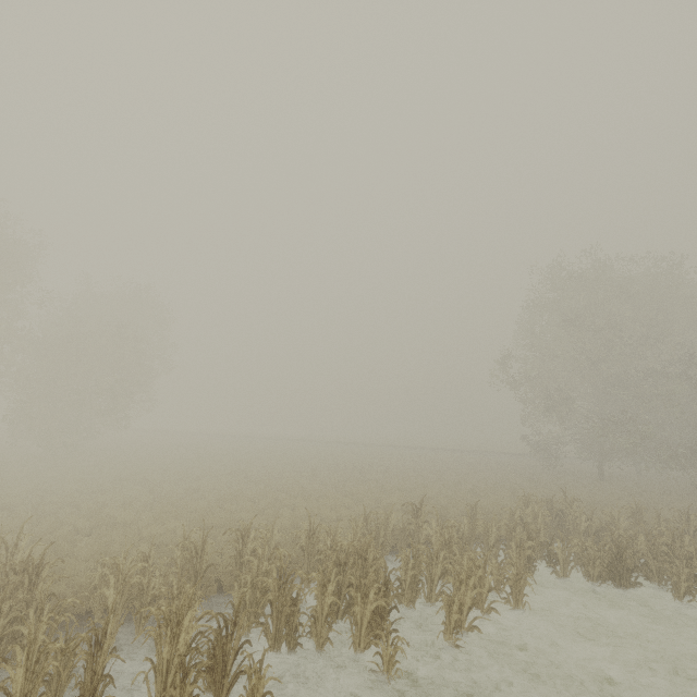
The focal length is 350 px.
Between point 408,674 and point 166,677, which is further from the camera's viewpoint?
point 408,674

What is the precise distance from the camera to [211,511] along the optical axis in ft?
48.2

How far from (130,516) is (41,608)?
804cm

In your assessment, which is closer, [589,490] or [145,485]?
[145,485]

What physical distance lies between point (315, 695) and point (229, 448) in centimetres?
3393

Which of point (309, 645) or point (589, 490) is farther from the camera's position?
point (589, 490)

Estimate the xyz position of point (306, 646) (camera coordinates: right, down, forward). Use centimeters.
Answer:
(-91, 646, 756)

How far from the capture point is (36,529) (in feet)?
39.0

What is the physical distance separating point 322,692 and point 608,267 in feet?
94.5

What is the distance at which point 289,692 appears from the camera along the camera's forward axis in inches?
251

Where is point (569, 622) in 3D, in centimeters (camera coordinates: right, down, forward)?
(593, 737, 938)

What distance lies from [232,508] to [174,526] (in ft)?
9.07

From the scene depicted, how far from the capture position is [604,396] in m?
27.8

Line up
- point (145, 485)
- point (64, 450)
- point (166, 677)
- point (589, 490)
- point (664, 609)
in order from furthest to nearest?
1. point (64, 450)
2. point (589, 490)
3. point (145, 485)
4. point (664, 609)
5. point (166, 677)

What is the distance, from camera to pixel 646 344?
2183cm

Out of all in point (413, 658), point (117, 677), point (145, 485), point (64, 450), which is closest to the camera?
point (117, 677)

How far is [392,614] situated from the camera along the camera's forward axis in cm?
897

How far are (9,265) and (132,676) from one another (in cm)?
2826

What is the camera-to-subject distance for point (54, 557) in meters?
9.87

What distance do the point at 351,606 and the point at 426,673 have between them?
1.96 metres

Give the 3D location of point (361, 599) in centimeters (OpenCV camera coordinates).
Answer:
(26, 531, 737)

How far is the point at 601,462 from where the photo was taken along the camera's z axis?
26.4 metres

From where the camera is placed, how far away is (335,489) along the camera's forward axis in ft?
67.5
